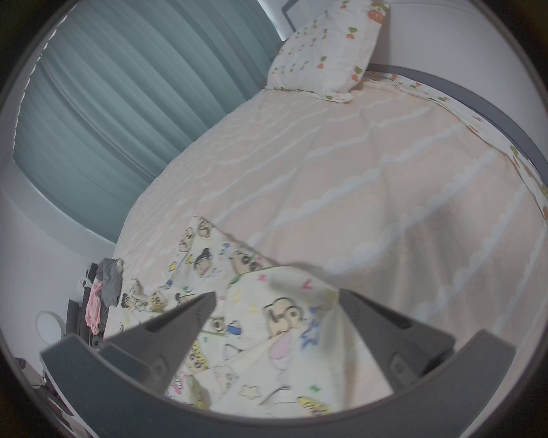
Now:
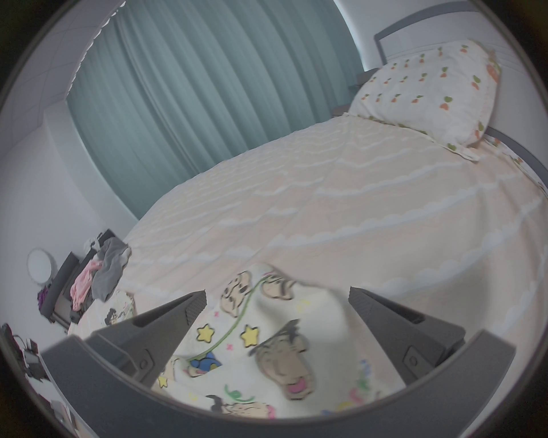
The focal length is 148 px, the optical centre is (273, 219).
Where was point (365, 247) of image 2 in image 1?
[238, 184]
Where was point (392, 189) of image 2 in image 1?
[263, 147]
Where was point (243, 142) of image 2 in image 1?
[187, 137]
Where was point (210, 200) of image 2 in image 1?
[169, 194]
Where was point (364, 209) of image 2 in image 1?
[243, 165]
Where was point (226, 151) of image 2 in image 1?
[174, 150]
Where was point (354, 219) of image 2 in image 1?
[238, 172]
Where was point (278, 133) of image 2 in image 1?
[216, 120]
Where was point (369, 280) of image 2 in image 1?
[236, 198]
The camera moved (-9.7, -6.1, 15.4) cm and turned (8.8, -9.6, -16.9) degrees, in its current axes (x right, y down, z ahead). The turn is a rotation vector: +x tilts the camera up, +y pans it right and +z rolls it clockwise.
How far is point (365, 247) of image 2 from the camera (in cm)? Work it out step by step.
Same point in image 1: (238, 184)
Lens distortion: too large to triangulate
Estimated depth ≈ 13.4 cm
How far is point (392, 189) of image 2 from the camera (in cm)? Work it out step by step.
Same point in image 1: (263, 147)
Lens distortion: too large to triangulate
Estimated depth ≈ 17.2 cm
